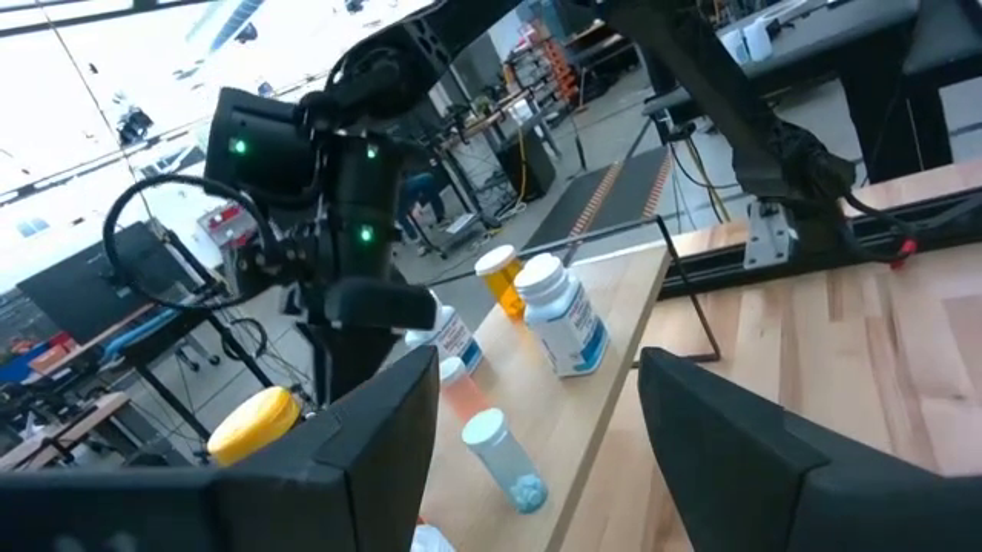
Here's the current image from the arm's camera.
### What's the distance from the claw tips to the white cap @ (496,259) (m)? Answer in JSON.
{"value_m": 0.385}

### How far apart are the fingertips and the yellow cap @ (264,416) (m)? Answer in JSON.
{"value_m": 0.198}

### Check whether the end effector's approach axis comes within 0.05 meters of the white bottle @ (563,321). Answer in JSON.
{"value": false}

### how far is the white bottle @ (563,321) in front of gripper along the direction its pointing
[m] Answer in JSON.
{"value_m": 0.225}

